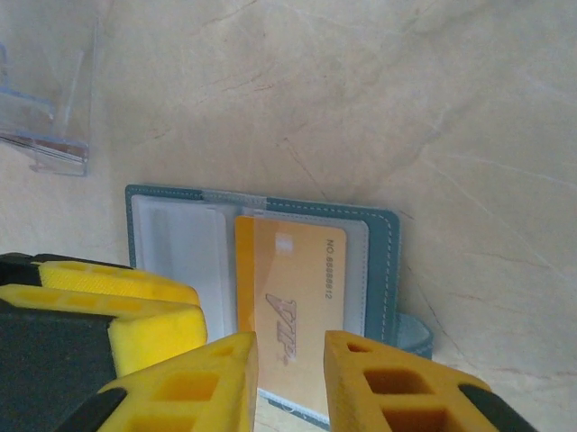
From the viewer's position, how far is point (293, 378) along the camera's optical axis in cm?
16.7

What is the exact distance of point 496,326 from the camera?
124mm

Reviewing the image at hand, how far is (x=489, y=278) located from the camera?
12.3cm

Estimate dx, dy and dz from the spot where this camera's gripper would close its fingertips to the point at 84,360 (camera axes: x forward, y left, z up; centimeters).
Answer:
(0.2, 5.6, -0.4)

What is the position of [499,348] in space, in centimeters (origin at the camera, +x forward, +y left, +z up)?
(12.4, -7.7, -4.7)

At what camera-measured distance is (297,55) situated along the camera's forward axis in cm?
14.5

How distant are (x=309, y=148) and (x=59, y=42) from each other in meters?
0.19

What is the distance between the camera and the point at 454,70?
117 mm

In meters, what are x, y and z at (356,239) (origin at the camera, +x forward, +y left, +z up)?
(0.138, -0.028, -0.009)

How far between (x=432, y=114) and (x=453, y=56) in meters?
0.02

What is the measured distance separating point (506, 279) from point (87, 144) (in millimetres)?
240

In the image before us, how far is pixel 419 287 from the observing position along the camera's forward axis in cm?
13.5

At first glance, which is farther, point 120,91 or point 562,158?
point 120,91

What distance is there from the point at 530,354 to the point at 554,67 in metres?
0.09

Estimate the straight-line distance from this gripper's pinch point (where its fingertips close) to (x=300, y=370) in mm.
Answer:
78

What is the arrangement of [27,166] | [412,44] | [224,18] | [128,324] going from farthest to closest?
1. [27,166]
2. [224,18]
3. [412,44]
4. [128,324]

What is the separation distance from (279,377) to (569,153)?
14.7 centimetres

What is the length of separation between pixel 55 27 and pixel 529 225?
0.923 feet

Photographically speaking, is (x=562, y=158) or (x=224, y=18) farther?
(x=224, y=18)

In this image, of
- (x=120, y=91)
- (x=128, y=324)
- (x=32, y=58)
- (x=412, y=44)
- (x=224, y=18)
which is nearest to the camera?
(x=128, y=324)

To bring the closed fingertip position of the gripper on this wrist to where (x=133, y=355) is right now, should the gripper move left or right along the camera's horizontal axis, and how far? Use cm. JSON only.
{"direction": "left", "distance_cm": 4.4}

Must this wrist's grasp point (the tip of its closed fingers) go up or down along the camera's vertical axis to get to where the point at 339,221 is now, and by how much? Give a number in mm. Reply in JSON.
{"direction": "up", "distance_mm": 33}

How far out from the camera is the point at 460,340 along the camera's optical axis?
131 mm

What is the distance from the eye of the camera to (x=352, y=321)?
144 millimetres

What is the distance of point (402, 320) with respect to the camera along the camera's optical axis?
14.0 centimetres

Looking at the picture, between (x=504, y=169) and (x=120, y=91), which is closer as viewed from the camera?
(x=504, y=169)

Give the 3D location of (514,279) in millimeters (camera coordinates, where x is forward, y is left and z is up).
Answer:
(119, -78, -21)
